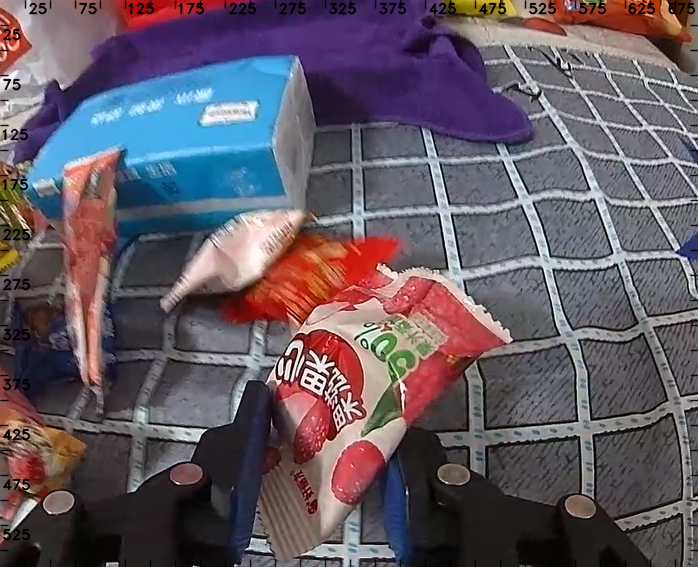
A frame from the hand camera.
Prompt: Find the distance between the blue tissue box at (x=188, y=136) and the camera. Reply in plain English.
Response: Maybe 0.174 m.

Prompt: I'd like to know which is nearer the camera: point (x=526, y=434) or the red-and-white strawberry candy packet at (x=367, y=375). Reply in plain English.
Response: Should be the red-and-white strawberry candy packet at (x=367, y=375).

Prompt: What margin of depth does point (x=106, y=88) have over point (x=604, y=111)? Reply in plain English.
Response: Something like 0.093 m.

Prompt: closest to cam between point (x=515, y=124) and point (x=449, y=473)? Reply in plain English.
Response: Point (x=449, y=473) is closer to the camera.

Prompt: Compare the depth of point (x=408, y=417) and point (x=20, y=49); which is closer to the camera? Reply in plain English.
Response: The nearer one is point (x=408, y=417).

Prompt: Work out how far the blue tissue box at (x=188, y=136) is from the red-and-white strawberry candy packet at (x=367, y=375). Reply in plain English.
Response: About 0.142 m.

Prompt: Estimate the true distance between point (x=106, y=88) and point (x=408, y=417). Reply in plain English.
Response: Looks like 0.418 m.

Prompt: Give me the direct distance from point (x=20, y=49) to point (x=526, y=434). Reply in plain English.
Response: ~0.587 m

